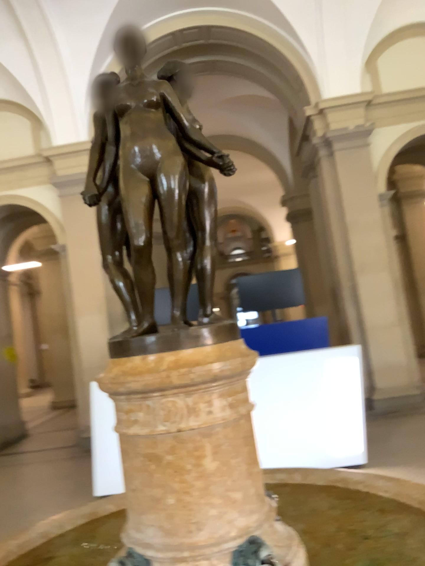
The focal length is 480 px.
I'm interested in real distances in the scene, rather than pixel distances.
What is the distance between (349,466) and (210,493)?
1181 mm

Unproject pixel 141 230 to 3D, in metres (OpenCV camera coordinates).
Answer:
(-0.21, -0.15, 1.41)

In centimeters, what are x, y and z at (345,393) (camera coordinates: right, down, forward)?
(129, 110, 466)

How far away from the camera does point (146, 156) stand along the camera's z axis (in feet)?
4.69

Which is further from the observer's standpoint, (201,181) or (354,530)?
(354,530)

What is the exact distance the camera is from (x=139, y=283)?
4.75ft

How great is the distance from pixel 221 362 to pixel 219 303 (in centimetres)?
32

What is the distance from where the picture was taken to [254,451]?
4.95 ft

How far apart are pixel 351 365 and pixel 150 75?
3780mm

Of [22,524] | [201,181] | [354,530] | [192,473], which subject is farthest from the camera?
[22,524]

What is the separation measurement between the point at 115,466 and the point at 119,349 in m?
1.01

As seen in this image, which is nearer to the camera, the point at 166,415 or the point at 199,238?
the point at 166,415

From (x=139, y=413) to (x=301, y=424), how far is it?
11.9 ft

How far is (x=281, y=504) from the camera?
2123 millimetres

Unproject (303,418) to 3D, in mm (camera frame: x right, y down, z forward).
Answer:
(886, 1347, 4703)

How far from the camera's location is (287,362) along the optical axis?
4.71m

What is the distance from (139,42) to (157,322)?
0.89 m

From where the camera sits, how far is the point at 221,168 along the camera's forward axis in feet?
5.12

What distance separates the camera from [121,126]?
1.50 metres

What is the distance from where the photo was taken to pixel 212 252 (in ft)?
5.46

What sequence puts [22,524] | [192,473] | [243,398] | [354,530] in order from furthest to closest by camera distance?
[22,524], [354,530], [243,398], [192,473]

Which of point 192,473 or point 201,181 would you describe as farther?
point 201,181

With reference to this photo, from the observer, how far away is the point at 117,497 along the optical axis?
90.2 inches
